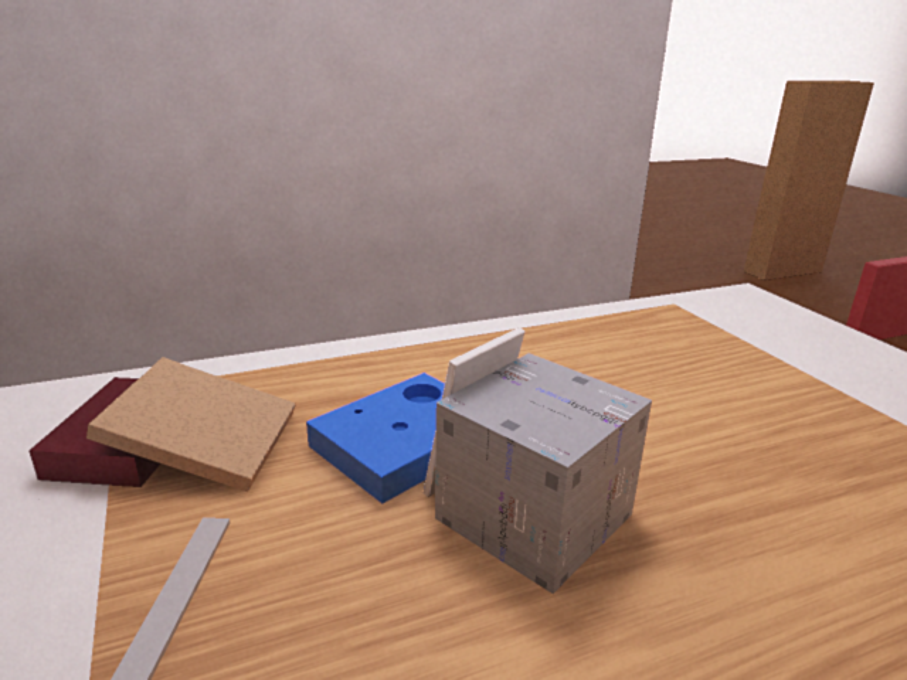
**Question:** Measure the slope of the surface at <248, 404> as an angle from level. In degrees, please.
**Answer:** 19

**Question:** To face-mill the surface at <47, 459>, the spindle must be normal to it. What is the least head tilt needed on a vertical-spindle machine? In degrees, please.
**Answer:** 89

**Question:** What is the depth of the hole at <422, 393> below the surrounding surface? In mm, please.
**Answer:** 11

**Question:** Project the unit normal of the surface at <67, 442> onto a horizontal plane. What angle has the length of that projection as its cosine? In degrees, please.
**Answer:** 90

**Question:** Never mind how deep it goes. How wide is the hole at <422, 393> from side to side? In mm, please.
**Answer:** 29

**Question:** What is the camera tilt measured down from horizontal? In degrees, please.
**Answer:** 25

